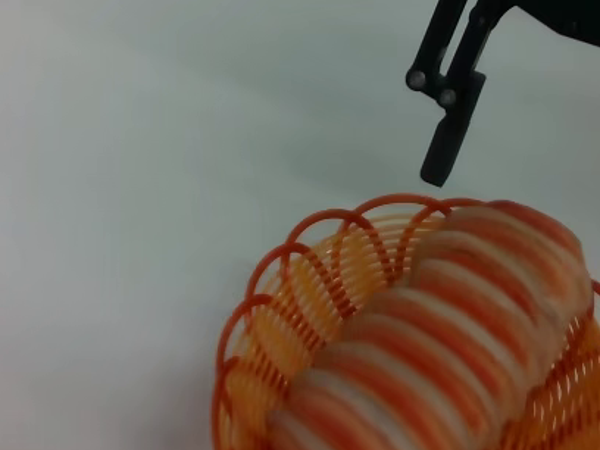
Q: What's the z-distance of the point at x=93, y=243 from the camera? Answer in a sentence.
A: From the viewpoint of this photo, the point at x=93, y=243 is 14.8 in away.
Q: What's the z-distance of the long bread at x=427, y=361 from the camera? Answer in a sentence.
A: From the viewpoint of this photo, the long bread at x=427, y=361 is 10.6 in away.
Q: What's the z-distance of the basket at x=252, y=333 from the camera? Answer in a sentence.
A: From the viewpoint of this photo, the basket at x=252, y=333 is 11.4 in away.
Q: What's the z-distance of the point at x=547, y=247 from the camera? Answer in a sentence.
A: From the viewpoint of this photo, the point at x=547, y=247 is 11.8 in away.
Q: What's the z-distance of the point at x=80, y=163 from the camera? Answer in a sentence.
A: From the viewpoint of this photo, the point at x=80, y=163 is 16.3 in away.
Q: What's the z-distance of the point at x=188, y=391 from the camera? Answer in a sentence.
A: From the viewpoint of this photo, the point at x=188, y=391 is 12.7 in away.
